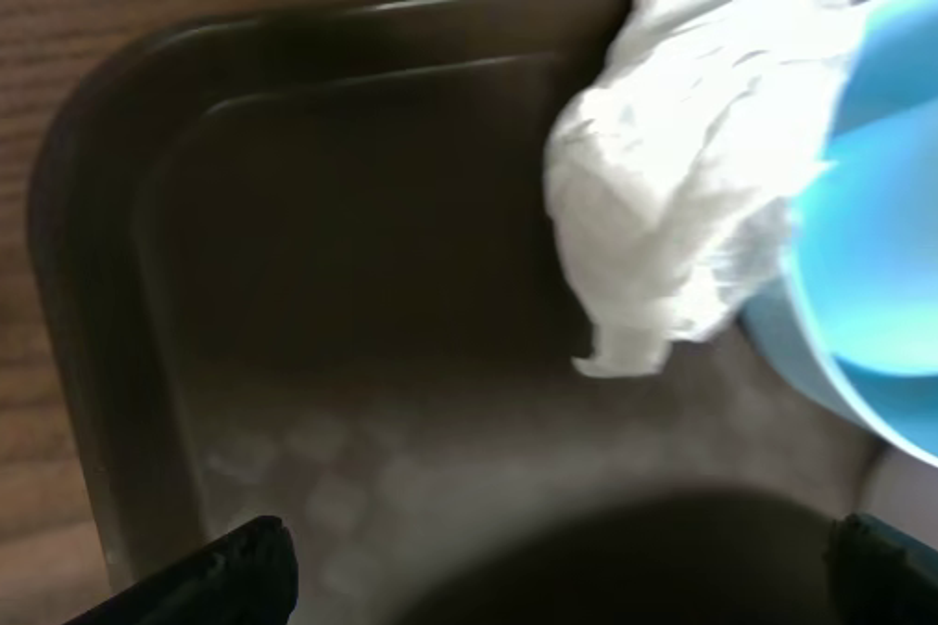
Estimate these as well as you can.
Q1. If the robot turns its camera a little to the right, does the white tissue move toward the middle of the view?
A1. yes

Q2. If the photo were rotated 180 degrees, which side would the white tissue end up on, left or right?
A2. left

